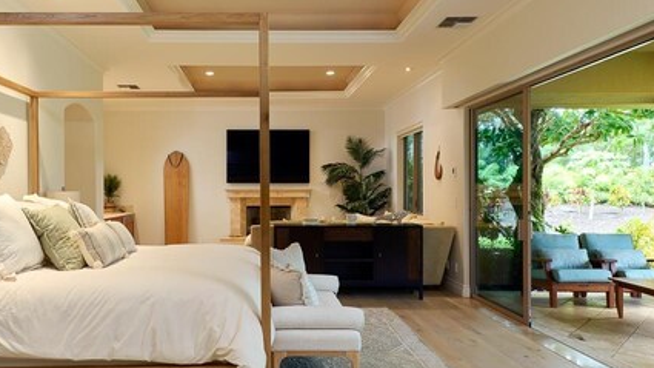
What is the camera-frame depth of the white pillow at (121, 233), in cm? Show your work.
Edges: (109, 220), (134, 252)
Real size across the view ≈ 30.9 cm
Size in the image = √((134 − 109)² + (252 − 220)²) = 41 px
Focal length ≈ 470 px
Distance from the camera = focal length × real size / size in the image = 470 × 30.9 / 41 = 354.2 cm
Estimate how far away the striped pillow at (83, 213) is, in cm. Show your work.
Edges: (70, 201), (94, 226)
Real size across the view ≈ 25.0 cm
Size in the image = √((94 − 70)² + (226 − 201)²) = 35 px
Distance from the camera = focal length × real size / size in the image = 470 × 25.0 / 35 = 335.7 cm
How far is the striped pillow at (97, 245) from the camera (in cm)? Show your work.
Edges: (92, 226), (110, 265)
Real size across the view ≈ 27.0 cm
Size in the image = √((110 − 92)² + (265 − 226)²) = 43 px
Distance from the camera = focal length × real size / size in the image = 470 × 27.0 / 43 = 295.1 cm
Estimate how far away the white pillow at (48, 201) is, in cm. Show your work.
Edges: (21, 199), (68, 203)
Real size across the view ≈ 37.1 cm
Size in the image = √((68 − 21)² + (203 − 199)²) = 47 px
Distance from the camera = focal length × real size / size in the image = 470 × 37.1 / 47 = 371.0 cm
